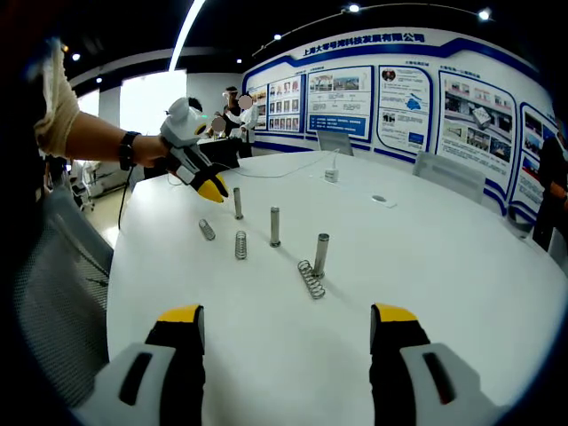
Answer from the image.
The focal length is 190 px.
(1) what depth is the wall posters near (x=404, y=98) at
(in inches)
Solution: 56.7
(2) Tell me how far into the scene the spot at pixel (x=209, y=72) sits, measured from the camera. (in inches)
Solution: 128.5
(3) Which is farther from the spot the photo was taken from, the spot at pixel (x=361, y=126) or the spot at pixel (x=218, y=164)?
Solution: spot at pixel (x=361, y=126)
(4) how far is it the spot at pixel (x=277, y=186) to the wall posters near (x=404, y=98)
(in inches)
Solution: 79.9
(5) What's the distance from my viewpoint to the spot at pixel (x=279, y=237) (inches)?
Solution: 11.4
